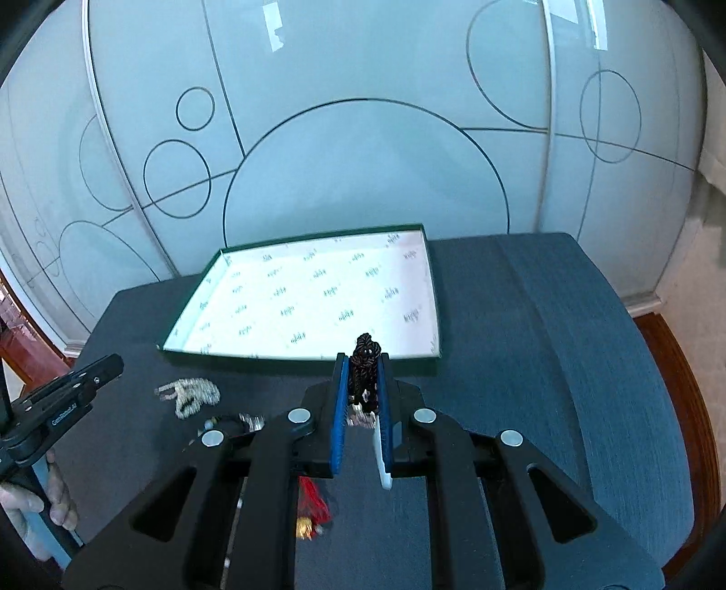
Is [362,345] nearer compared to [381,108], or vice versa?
[362,345]

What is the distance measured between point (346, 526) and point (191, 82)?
0.543 metres

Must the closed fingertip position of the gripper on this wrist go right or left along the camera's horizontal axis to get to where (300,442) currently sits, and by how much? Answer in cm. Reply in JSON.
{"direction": "left", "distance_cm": 1.9}

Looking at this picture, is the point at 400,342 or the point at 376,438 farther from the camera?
the point at 400,342

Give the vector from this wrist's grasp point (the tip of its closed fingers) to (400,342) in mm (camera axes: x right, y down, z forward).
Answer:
(37, 13, 150)

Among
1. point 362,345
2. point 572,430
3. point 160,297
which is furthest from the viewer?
point 160,297

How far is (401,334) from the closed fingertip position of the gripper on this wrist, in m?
0.162

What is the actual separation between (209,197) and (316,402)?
1.430 feet

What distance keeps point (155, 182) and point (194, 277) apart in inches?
7.60

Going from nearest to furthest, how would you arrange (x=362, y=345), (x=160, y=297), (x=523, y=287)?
(x=362, y=345) → (x=523, y=287) → (x=160, y=297)

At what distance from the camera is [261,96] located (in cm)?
29.1

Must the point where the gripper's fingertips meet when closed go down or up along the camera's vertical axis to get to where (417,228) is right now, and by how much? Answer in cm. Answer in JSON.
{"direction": "up", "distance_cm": 12.6}

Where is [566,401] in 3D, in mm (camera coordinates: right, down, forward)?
(189, 100, 194)

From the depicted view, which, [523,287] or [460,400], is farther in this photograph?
[523,287]

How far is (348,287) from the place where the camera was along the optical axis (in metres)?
0.353

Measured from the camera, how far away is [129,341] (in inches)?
13.68

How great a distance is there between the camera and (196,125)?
12.03 inches

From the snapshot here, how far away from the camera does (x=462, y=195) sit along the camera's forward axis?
39.3 cm

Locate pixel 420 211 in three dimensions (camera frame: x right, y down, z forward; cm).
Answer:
(8.9, -12.7, 41.5)

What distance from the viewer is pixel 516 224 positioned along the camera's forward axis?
0.421 m

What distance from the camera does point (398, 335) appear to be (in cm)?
28.6

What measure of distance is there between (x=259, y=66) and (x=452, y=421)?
41.7 cm

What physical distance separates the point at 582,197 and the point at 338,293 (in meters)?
0.498

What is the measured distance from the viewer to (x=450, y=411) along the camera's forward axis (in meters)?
0.217

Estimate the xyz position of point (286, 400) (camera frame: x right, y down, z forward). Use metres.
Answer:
(-0.075, 0.103, 0.250)

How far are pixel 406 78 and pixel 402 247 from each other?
239 millimetres

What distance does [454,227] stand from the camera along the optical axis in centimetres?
43.3
